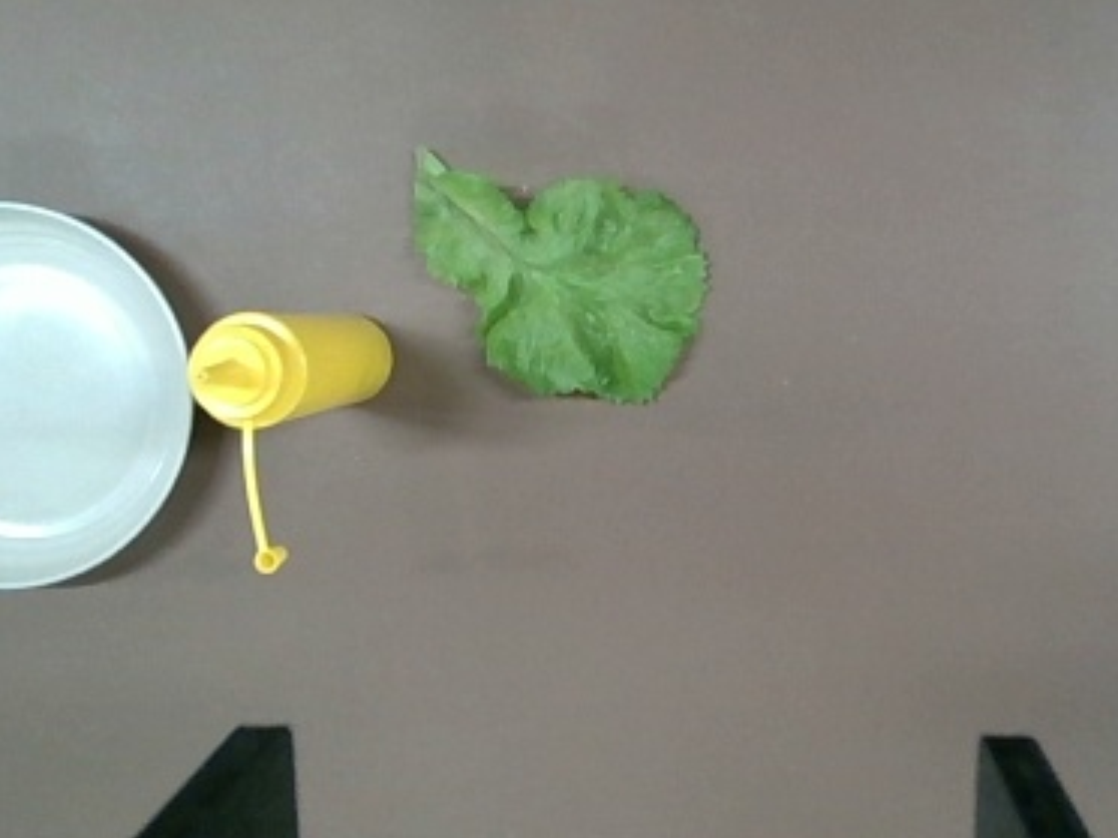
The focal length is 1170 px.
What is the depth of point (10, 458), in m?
0.61
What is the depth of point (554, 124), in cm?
60.8
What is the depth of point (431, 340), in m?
0.61
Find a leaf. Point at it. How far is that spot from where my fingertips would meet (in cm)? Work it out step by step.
Where the fingertips would meet: at (646, 761), depth: about 16.4 cm
Leaf: at (584, 280), depth: about 59.9 cm
Forward = object depth - fingertip depth = 59.9 - 16.4 = 43.5 cm
Right of the fingertips: about -6.0 cm
Down from the fingertips: about -8.9 cm
Total distance = sqrt(forward^2 + right^2 + down^2) = sqrt(43.5^2 + (-6.0)^2 + (-8.9)^2) = 44.8 cm
